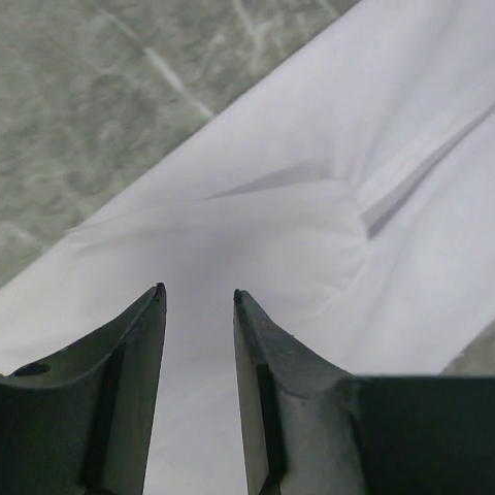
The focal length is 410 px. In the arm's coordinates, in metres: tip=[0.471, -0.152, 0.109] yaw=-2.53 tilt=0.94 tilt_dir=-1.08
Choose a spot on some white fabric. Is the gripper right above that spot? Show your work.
White fabric: at (364, 193)
Going straight down, the gripper lands at: (180, 286)
Offset right in the image ≈ 0.119 m
Offset up in the image ≈ 0.061 m
Image right, in the arm's axes = (cos(yaw), sin(yaw)) = (cos(-2.53), sin(-2.53)) = (-0.819, -0.574)
Image up, in the arm's axes = (-sin(yaw), cos(yaw)) = (0.574, -0.819)
Move = offset right · image right + offset up · image up = 0.119 · (-0.819, -0.574) + 0.061 · (0.574, -0.819) = (-0.062, -0.118) m
New position = tip + move = (0.471, -0.152) + (-0.062, -0.118) = (0.409, -0.270) m
Distance to move = √((-0.062)² + (-0.118)²) = 0.133 m
Lined up (within 0.02 m)? 0.133 ≥ 0.02, so no
